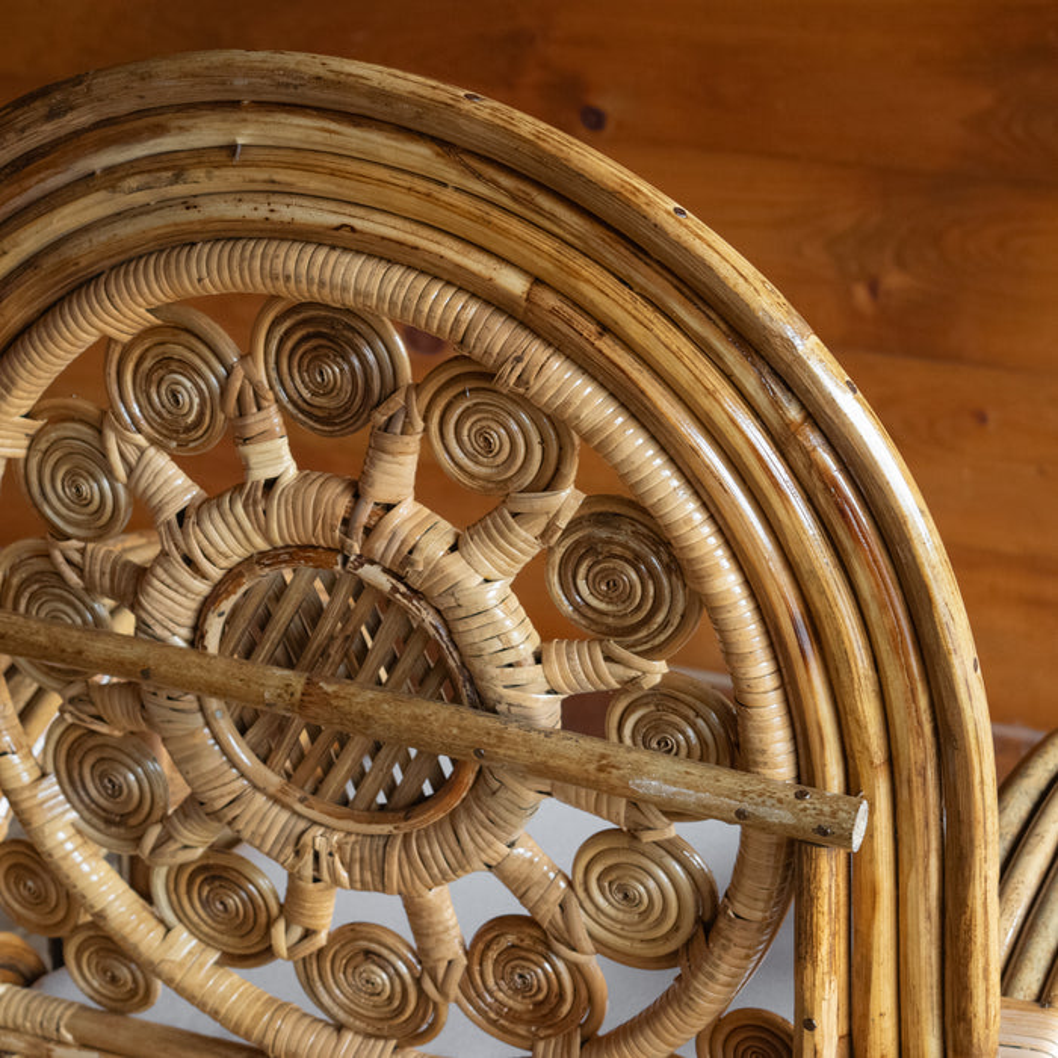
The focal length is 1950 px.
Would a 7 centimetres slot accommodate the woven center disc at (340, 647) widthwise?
No
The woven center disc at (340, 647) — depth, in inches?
Looks like 34.6 inches.
